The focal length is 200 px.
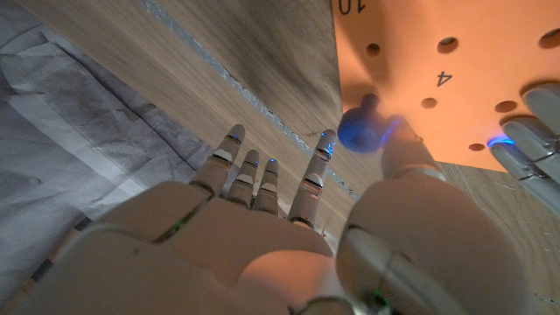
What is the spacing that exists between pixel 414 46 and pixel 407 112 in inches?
1.98

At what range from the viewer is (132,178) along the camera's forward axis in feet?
1.254

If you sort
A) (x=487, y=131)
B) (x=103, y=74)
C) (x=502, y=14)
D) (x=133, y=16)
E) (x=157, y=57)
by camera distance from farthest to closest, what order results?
(x=103, y=74), (x=157, y=57), (x=133, y=16), (x=487, y=131), (x=502, y=14)

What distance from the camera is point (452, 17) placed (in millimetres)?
99

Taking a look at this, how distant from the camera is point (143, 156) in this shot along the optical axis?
15.29 inches

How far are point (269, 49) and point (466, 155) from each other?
0.610 feet

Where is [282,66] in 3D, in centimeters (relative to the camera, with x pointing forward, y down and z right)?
(18.2, -8.4, -0.1)

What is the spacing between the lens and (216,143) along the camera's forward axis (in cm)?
41.9

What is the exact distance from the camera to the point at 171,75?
10.98 inches

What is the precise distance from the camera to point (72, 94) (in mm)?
334

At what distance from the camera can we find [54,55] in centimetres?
32.9

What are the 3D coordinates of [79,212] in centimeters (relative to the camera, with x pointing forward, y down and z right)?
(34.2, 7.7, -35.6)

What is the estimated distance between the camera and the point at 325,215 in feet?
1.626

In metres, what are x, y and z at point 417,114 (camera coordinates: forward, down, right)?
(0.151, -0.036, 0.104)

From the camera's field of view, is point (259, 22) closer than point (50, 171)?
Yes

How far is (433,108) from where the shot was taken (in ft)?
0.465

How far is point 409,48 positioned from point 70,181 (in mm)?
487

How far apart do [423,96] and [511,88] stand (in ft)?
0.136

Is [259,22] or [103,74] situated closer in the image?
[259,22]

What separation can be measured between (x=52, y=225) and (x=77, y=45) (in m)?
0.278

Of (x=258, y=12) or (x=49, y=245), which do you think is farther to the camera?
(x=49, y=245)

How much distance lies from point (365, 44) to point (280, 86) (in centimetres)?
9.5

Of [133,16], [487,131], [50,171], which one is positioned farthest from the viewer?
[50,171]
